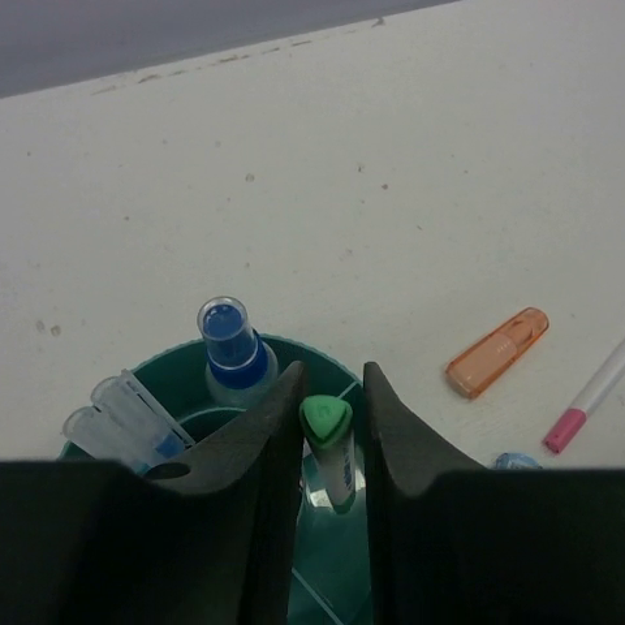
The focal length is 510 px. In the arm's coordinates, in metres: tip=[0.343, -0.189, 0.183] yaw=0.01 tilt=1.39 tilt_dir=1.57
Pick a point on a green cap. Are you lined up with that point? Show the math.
Green cap: pixel (324, 419)
Going straight down, the gripper lands at: (330, 512)
Offset right in the image ≈ 0.000 m
Offset up in the image ≈ -0.016 m (measured parallel to the ground, though from here the point appears above the landing spot)
Image right, in the arm's axes = (cos(yaw), sin(yaw)) = (cos(0.01), sin(0.01)) = (1.000, 0.010)
Image up, in the arm's axes = (-sin(yaw), cos(yaw)) = (-0.010, 1.000)
Move = offset right · image right + offset up · image up = 0.000 · (1.000, 0.010) + (-0.016) · (-0.010, 1.000) = (0.000, -0.016) m
New position = tip + move = (0.343, -0.189) + (0.000, -0.016) = (0.343, -0.205) m
Length of the move = √(0.000² + (-0.016)²) = 0.016 m
Lined up (within 0.02 m)? 0.016 < 0.02, so yes
